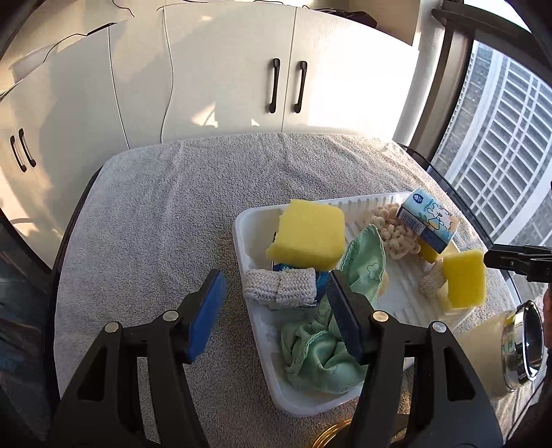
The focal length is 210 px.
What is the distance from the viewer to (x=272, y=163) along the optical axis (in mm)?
332

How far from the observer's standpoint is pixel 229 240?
0.228m

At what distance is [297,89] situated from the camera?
417mm

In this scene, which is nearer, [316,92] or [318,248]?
[318,248]

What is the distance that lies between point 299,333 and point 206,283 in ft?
0.284

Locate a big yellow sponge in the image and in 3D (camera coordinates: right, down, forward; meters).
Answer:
[307, 234], at (0.028, 0.012, 0.175)

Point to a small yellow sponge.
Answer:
(464, 279)

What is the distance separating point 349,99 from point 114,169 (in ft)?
1.829

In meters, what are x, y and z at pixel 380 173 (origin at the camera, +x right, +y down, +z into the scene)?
(0.197, -0.087, 0.352)

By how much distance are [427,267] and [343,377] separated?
0.201m

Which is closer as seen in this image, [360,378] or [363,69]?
[360,378]

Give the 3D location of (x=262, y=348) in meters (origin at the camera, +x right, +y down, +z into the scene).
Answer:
(-0.008, 0.091, 0.130)

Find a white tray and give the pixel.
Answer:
[248, 248]

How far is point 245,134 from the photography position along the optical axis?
39.4cm

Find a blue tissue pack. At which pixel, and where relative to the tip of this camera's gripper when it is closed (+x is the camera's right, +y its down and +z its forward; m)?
(428,221), offset (0.170, -0.034, 0.059)

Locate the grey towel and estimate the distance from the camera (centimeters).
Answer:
(166, 214), 24.2 centimeters

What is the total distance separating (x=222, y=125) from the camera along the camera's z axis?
443mm

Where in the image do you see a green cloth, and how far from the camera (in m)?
(321, 345), 0.118 m

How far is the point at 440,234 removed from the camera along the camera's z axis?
0.178 meters

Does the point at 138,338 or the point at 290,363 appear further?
the point at 290,363

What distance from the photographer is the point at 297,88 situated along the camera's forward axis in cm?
41.5

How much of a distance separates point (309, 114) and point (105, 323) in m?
0.555

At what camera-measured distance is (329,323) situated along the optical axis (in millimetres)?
131
